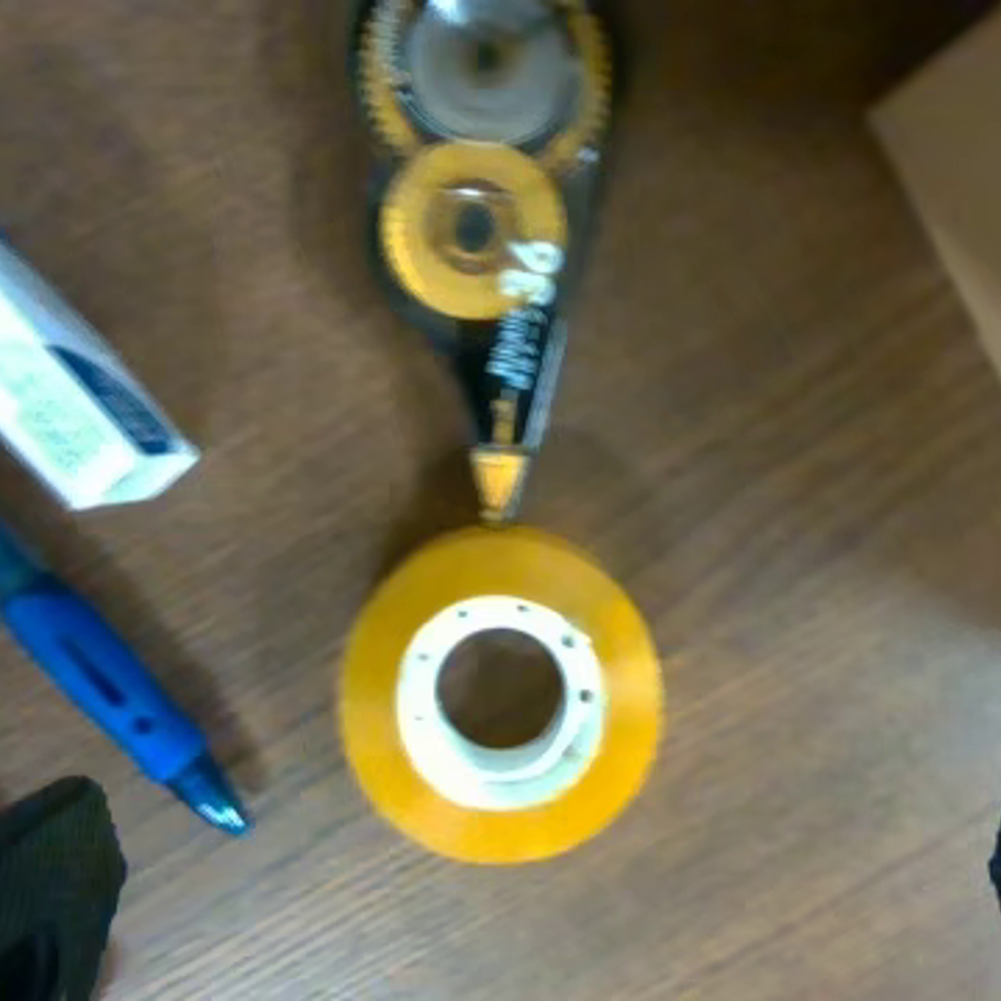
Give your best guess for how wide the yellow tape roll at <507, 804> is.
Roughly 53 mm.
From where this photo was taken, how far away is the yellow tape roll at <507, 804>?
Roughly 152 mm.
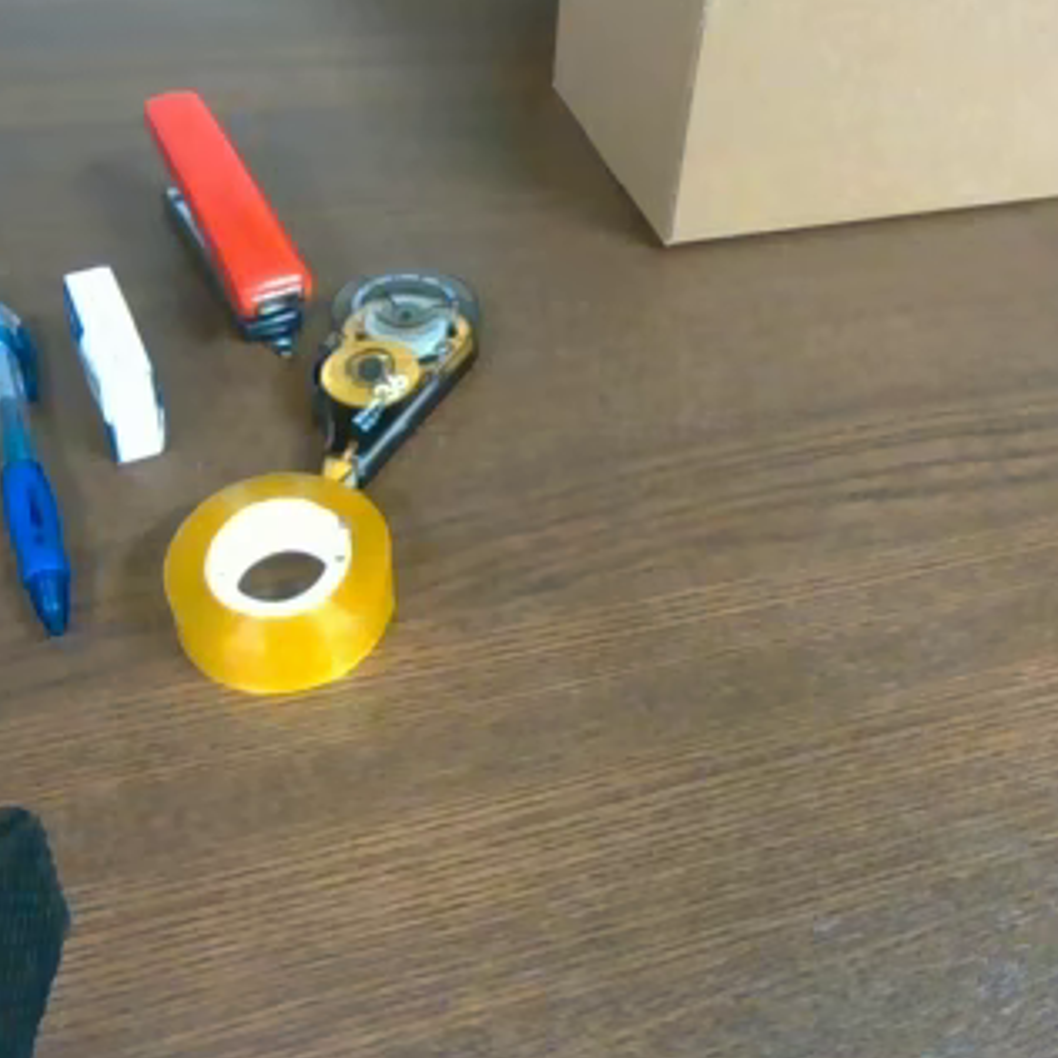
From where this photo was taken, how far away is the yellow tape roll at <276, 644>?
Roughly 250 mm.
